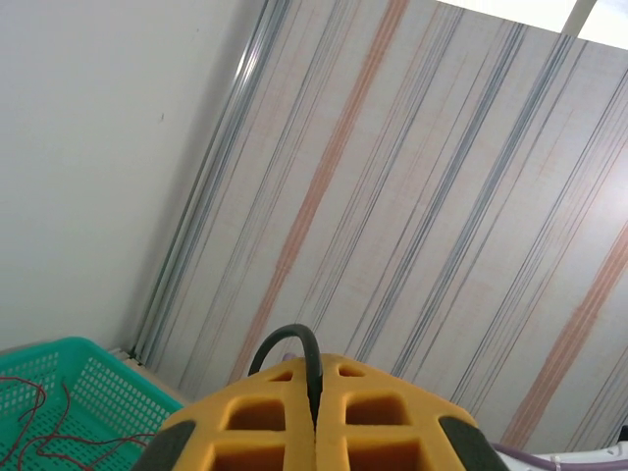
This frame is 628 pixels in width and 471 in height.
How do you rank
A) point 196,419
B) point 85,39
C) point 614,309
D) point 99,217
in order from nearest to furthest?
1. point 196,419
2. point 85,39
3. point 614,309
4. point 99,217

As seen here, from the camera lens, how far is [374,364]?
0.753 m

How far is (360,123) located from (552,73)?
0.339m

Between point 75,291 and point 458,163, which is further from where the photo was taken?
point 75,291

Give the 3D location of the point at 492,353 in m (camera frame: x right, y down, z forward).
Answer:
(0.329, 0.218, 0.685)

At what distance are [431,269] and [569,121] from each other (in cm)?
34.3

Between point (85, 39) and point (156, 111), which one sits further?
point (156, 111)

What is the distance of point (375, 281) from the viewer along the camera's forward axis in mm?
751

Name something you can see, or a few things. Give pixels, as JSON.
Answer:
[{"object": "red cable", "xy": [41, 397]}, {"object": "black cable", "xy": [310, 349]}]

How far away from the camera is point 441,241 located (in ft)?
2.332

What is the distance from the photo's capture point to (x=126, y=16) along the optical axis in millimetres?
610

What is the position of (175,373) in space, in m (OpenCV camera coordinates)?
(-0.320, 0.333, 0.903)

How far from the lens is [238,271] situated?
0.845 m

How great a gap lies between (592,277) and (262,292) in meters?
0.611

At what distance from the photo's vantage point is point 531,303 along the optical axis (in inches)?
26.15

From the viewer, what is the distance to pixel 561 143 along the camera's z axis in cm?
64.6

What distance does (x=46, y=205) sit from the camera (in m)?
0.628

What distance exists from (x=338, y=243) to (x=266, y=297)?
0.649ft
